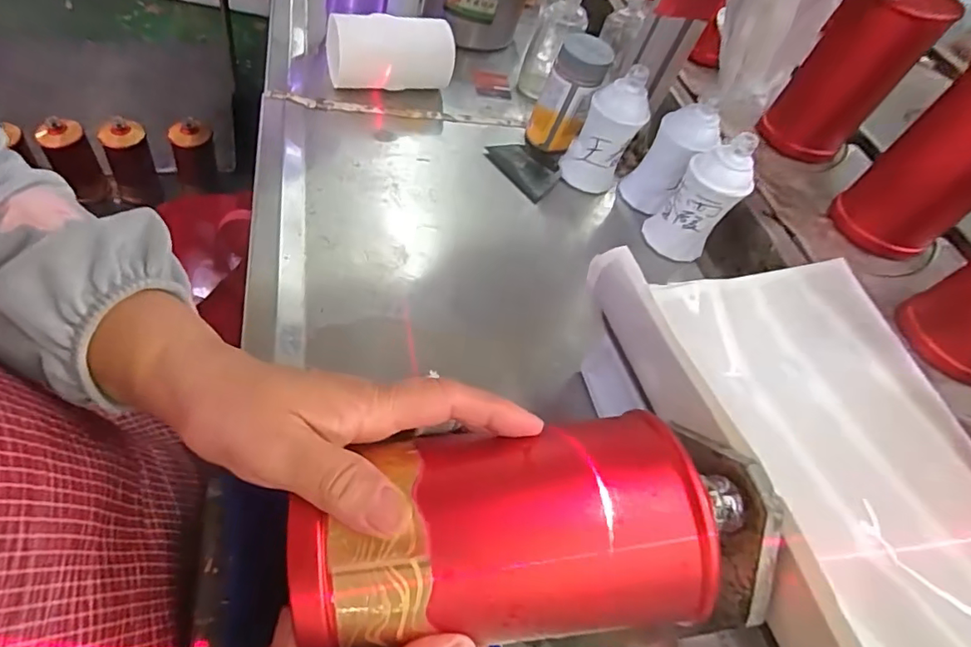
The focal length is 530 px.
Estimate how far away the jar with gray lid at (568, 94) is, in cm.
55.1
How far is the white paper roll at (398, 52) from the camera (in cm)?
59.3
